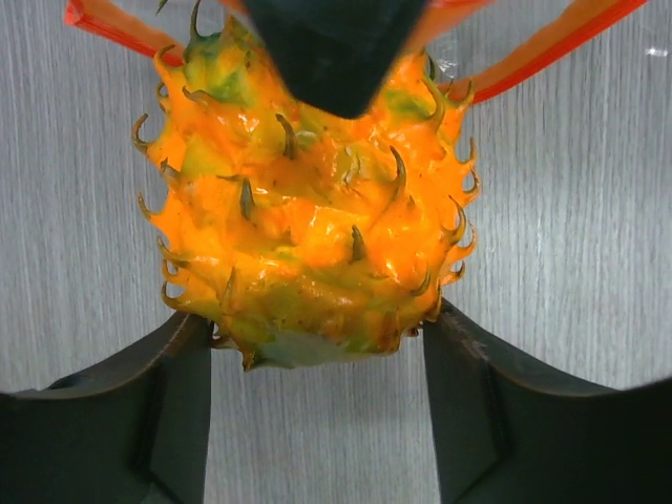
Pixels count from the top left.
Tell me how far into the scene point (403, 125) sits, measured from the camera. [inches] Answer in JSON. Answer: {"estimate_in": 3.9}
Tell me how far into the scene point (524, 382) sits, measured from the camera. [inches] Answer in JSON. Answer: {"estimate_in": 2.8}
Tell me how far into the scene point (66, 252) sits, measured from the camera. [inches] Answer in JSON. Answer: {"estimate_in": 8.5}
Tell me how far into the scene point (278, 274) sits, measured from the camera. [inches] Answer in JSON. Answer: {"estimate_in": 3.9}
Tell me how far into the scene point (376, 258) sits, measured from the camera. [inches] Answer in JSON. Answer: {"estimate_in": 3.9}
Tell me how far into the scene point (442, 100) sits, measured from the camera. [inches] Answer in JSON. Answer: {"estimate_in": 4.2}
